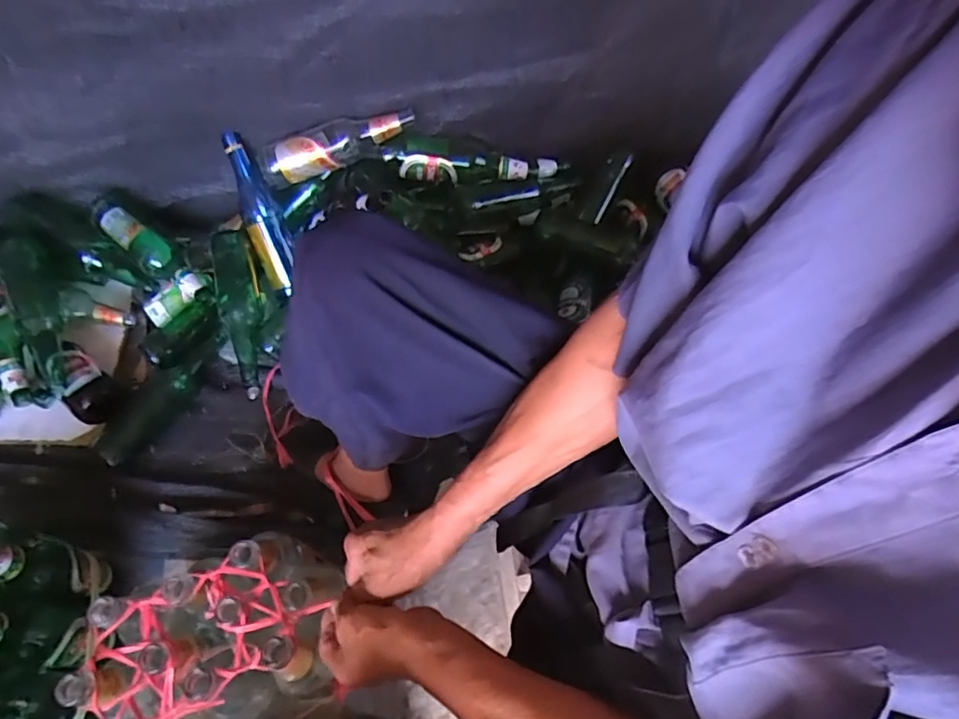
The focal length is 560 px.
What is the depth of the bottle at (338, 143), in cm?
89.1
